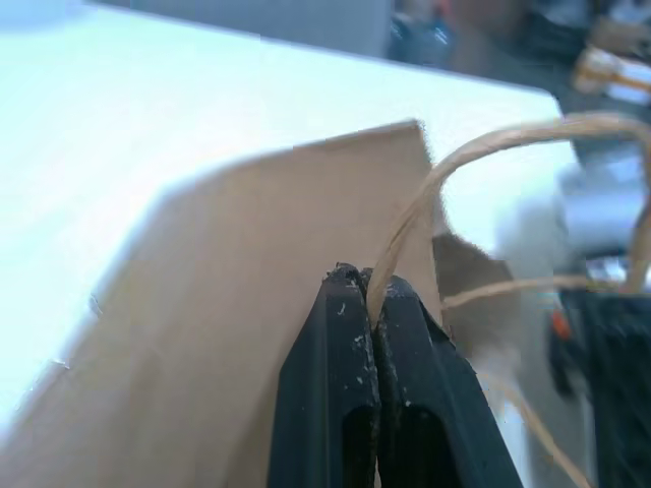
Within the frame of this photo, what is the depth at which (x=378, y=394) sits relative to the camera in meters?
0.058

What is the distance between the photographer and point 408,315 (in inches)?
2.78

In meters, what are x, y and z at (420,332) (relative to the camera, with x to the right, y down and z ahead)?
(0.016, 0.015, 0.068)

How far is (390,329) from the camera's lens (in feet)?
0.223

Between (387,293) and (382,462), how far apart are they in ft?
0.095

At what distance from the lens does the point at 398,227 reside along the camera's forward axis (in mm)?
76

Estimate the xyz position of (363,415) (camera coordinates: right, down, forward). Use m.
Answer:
(0.006, 0.024, 0.056)

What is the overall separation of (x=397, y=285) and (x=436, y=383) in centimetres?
2.2

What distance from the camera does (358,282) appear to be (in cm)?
7.9

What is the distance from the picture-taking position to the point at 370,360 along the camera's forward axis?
2.43 inches

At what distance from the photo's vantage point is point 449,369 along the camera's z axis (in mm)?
63

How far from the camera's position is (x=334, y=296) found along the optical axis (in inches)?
2.92

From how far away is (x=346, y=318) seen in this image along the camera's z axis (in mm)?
69

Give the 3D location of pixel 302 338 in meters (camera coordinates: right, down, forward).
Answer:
(-0.004, 0.016, 0.070)

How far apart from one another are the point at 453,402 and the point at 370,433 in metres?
0.013
